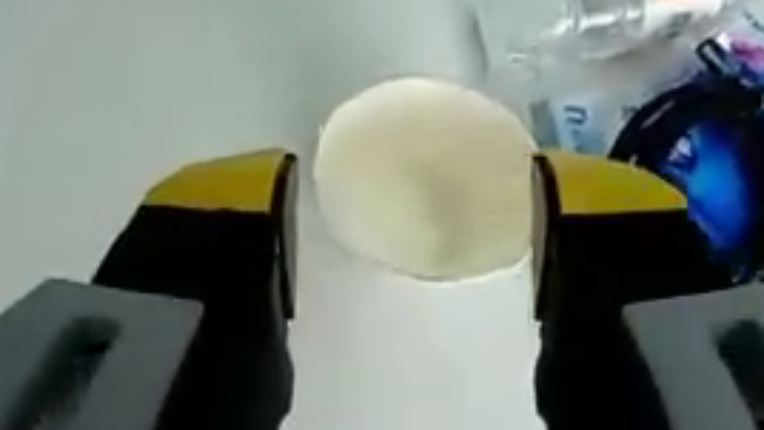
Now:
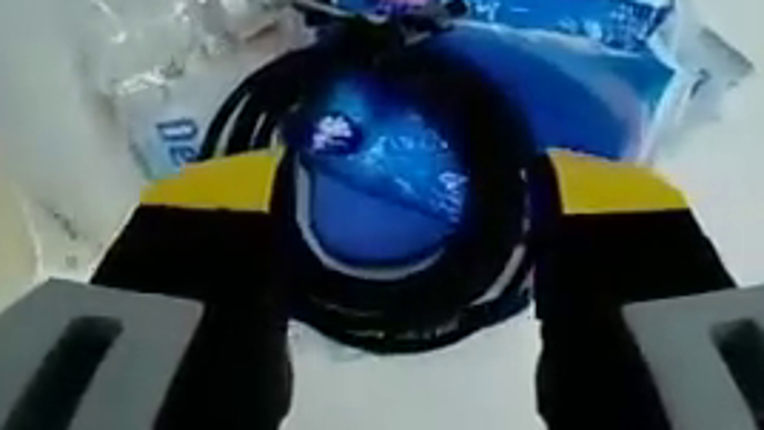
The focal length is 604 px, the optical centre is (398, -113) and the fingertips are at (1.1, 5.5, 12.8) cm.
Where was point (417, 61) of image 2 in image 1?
[759, 121]
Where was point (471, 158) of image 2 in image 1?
[754, 200]
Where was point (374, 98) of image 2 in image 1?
[712, 135]
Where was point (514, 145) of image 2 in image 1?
out of view
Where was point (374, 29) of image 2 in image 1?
[744, 90]
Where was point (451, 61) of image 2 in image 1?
out of view
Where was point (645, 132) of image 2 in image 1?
out of view
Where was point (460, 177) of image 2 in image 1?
[742, 212]
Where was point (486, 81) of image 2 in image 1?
out of view
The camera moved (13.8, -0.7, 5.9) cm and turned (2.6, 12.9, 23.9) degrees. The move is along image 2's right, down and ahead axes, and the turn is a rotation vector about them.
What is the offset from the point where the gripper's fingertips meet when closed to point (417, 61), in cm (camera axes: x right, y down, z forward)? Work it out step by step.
Match in image 1: (759, 121)
Lens distortion: too large to triangulate
Depth ≈ 19.7 cm
Right of the camera = (x - centre x) × depth / focal length = (417 - 398) × 19.7 / 604 = 0.6 cm
Down from the camera = (y - centre y) × depth / focal length = (61 - (-113)) × 19.7 / 604 = 5.7 cm
Offset = (right, down, depth) - fingertips = (0.6, 5.7, 19.7) - (1.1, 5.5, 12.8) = (-0.5, 0.2, 6.9) cm
Between the fingers? no
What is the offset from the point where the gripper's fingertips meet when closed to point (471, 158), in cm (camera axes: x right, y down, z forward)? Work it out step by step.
Match in image 1: (754, 200)
Lens distortion: too large to triangulate
Depth ≈ 18.4 cm
Right of the camera ≈ 2.4 cm
Down from the camera ≈ 8.9 cm
Offset = (right, down, depth) - fingertips = (2.4, 8.9, 18.4) - (1.1, 5.5, 12.8) = (1.3, 3.4, 5.6) cm
Between the fingers? no
